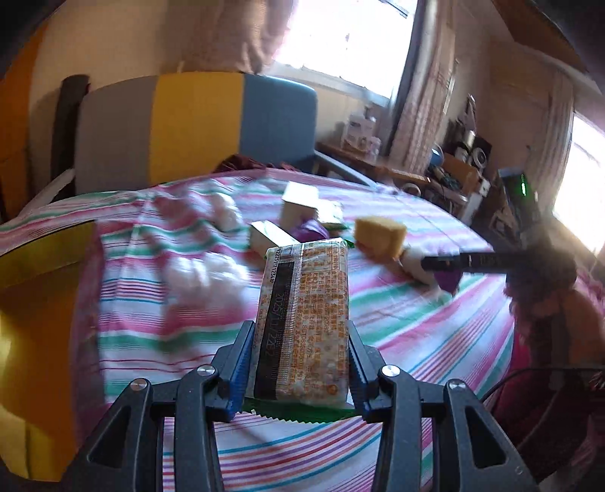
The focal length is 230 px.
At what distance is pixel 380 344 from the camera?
21.0 centimetres

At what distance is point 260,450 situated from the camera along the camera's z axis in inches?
4.50

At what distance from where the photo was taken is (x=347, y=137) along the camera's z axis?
1.18 m

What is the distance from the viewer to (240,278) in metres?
0.21

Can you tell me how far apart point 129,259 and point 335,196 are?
45.6cm

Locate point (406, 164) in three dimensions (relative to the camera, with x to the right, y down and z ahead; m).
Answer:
(0.803, -0.732, 1.471)

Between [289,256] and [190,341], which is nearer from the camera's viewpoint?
[289,256]

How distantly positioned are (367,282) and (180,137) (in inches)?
34.97

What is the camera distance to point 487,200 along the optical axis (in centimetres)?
192.7

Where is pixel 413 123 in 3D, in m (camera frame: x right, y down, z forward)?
(0.832, -1.011, 1.292)

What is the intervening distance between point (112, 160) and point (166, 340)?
925mm

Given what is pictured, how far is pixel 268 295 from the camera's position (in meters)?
0.12

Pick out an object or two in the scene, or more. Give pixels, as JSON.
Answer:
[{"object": "sunlit window", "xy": [352, 42]}]

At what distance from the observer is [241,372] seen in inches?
3.21

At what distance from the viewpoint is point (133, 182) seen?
0.73m

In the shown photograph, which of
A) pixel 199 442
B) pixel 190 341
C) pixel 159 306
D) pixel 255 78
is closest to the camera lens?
pixel 199 442

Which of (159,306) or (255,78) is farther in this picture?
(255,78)

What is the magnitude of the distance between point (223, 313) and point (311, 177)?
480 millimetres
